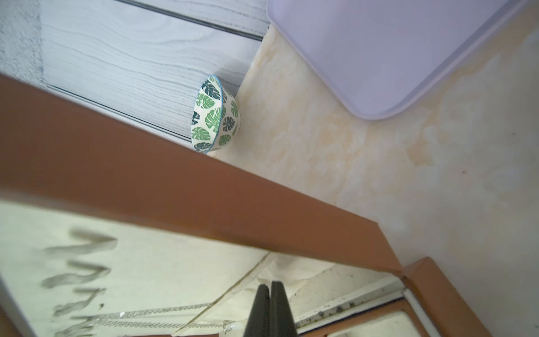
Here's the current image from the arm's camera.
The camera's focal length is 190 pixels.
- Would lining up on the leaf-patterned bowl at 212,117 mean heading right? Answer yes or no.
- no
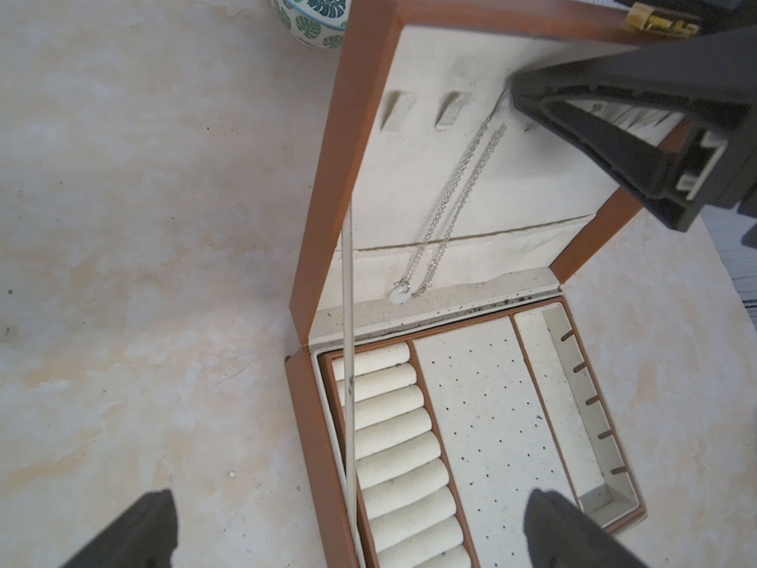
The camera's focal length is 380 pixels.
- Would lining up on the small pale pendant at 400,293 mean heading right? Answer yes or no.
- yes
